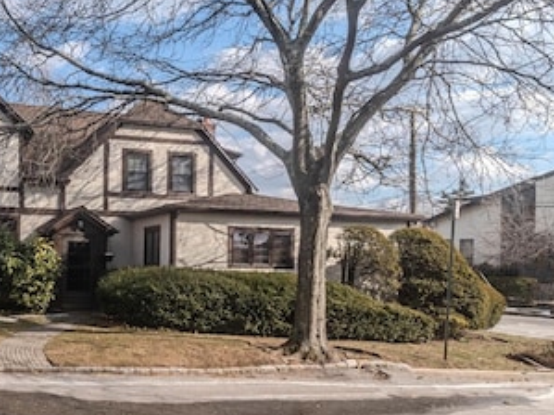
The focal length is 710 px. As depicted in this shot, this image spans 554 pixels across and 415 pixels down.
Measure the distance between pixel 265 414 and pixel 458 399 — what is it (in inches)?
146

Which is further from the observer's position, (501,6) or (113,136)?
(113,136)

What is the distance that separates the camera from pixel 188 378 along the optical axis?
1174cm

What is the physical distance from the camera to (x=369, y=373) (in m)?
13.3

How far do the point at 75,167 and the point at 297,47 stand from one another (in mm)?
10866

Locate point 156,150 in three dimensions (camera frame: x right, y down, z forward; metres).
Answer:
(-4.00, -1.87, 23.17)

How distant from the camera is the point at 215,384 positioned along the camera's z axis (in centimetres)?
1144

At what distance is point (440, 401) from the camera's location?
36.6 ft

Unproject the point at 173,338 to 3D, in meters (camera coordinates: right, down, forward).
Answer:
(-2.18, 2.72, 14.66)

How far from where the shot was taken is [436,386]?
1273cm

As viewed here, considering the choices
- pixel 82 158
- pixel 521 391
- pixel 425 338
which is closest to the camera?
pixel 521 391

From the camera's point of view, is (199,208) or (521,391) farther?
(199,208)

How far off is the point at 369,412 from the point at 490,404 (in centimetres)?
232

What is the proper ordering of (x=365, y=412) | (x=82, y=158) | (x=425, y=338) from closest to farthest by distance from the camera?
(x=365, y=412) < (x=425, y=338) < (x=82, y=158)

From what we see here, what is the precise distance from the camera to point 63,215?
2089 centimetres

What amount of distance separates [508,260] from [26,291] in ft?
91.3

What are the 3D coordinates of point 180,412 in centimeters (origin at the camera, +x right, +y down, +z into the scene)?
(-123, 259, 893)

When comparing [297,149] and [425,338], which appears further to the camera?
[425,338]

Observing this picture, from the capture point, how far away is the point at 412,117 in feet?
48.4

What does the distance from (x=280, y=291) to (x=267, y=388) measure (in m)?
5.53

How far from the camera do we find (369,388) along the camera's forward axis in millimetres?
11910

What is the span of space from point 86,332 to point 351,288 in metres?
6.66

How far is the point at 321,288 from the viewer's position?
13664 millimetres
